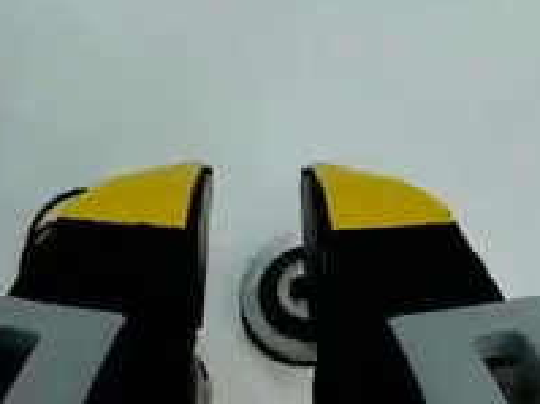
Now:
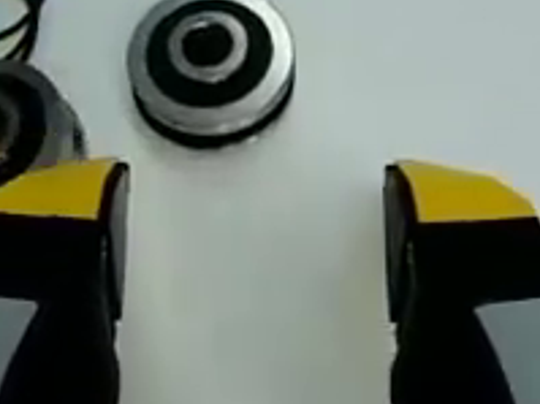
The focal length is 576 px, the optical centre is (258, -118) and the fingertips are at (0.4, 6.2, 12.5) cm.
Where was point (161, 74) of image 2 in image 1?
[269, 304]
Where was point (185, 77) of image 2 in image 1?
[285, 310]
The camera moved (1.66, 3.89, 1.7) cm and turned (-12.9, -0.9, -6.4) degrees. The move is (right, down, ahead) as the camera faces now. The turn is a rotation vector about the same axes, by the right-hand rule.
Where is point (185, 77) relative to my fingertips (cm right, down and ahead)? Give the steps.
In image 1: (285, 310)
Lens distortion: significant, but it mostly cancels in the depth
Corrected for the turn = (285, 310) rotated by (12.9, 0.9, 6.4) degrees = (255, 136)
Shift in x = 255 - 185 = 70 px
Pixels from centre = 255 - 258 = -3 px
Depth = (focal length * move right - pixels from centre * move ahead) / shift = (576 * 1.66 - (-3) * 1.7) / 70 = (956.16 - (-5.1)) / 70 = 961.26 / 70 = 13.7 cm
Right of the camera ~ -1.8 cm
Down from the camera ~ 4.8 cm
Offset = (right, down, depth) - fingertips = (-1.8, 4.8, 13.7) - (0.4, 6.2, 12.5) = (-2.2, -1.4, 1.2) cm
Between the fingers? maybe
